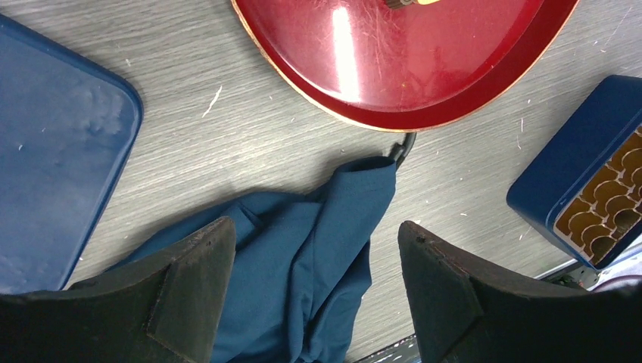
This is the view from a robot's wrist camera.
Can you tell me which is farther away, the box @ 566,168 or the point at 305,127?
box @ 566,168
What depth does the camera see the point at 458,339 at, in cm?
8.4
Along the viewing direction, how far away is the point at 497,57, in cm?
29.3
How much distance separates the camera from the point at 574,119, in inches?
14.2
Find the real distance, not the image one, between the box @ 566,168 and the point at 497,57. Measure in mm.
151
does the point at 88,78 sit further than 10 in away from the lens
no
